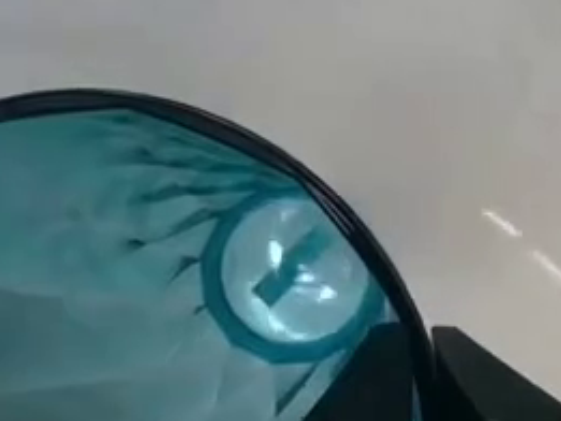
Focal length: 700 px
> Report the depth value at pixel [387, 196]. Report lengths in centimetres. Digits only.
35.6
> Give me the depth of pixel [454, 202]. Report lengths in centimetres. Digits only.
35.1
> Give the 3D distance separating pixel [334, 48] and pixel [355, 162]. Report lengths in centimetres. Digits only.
5.9
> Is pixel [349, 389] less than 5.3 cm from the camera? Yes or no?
no
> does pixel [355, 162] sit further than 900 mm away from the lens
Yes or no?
no
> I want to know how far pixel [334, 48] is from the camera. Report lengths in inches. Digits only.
14.2
